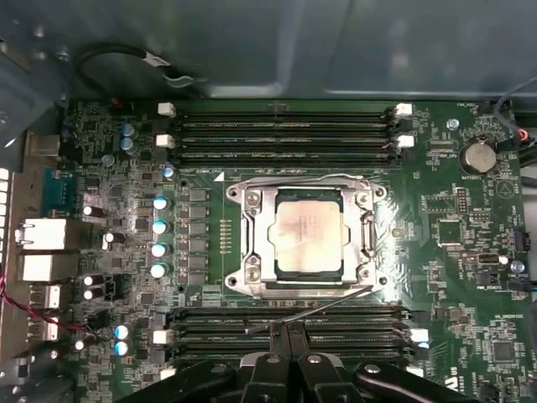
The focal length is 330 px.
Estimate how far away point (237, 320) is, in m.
0.203
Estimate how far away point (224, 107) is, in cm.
22.0
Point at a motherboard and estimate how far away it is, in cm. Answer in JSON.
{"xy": [237, 214], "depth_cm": 21.2}
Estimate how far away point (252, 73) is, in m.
0.196
